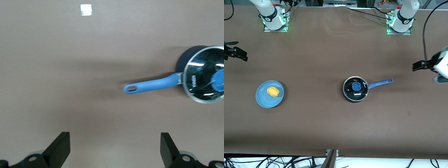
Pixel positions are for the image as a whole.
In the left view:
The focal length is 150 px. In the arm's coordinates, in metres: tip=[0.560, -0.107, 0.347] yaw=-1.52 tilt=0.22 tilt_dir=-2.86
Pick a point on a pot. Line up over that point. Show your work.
Pot: pixel (209, 75)
Spot straight below the gripper: (116, 64)
Offset right in the image ≈ 0.262 m
Offset up in the image ≈ -0.019 m
Image right, in the arm's axes = (cos(yaw), sin(yaw)) = (cos(-1.52), sin(-1.52)) = (0.051, -0.999)
Image up, in the arm's axes = (-sin(yaw), cos(yaw)) = (0.999, 0.051)
Move = offset right * image right + offset up * image up = 0.262 * (0.051, -0.999) + (-0.019) * (0.999, 0.051) = (-0.006, -0.263) m
Target = tip + move = (0.560, -0.107) + (-0.006, -0.263) = (0.554, -0.370) m
Distance to move = sqrt((-0.006)^2 + (-0.263)^2) = 0.263 m
Already lined up (within 0.02 m)? 0.263 >= 0.02, so no
